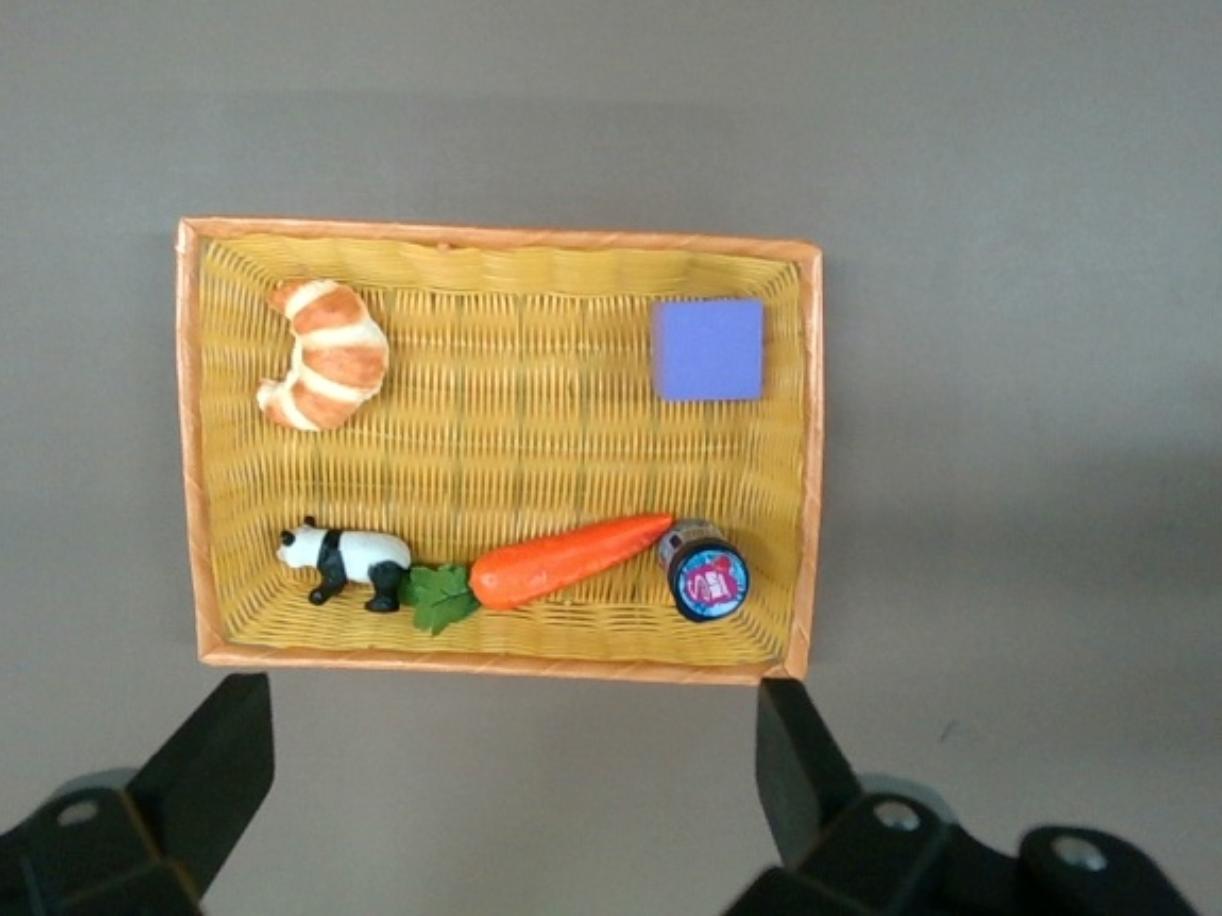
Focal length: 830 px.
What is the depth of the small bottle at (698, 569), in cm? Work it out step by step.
True size ≈ 4.5 cm
Endpoints: (669, 580), (739, 555)
Apparent size = √((739 − 669)² + (580 − 555)²) = 74 px
Depth = focal length × true size / apparent size = 830 × 4.5 / 74 = 50.5 cm
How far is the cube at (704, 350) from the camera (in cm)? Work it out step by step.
True size ≈ 6.6 cm
Endpoints: (653, 350), (761, 350)
Apparent size = 761 − 653 = 108 px
Depth = focal length × true size / apparent size = 830 × 6.6 / 108 = 50.7 cm
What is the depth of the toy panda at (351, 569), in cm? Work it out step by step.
True size ≈ 8.6 cm
Endpoints: (276, 552), (401, 581)
Apparent size = √((401 − 276)² + (581 − 552)²) = 128 px
Depth = focal length × true size / apparent size = 830 × 8.6 / 128 = 55.8 cm
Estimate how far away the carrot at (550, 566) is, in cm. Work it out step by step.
True size ≈ 13.0 cm
Endpoints: (470, 587), (658, 539)
Apparent size = √((658 − 470)² + (587 − 539)²) = 194 px
Depth = focal length × true size / apparent size = 830 × 13.0 / 194 = 55.6 cm
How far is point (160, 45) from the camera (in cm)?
54.6
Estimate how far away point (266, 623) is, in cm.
55.1
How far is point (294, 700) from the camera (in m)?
0.600
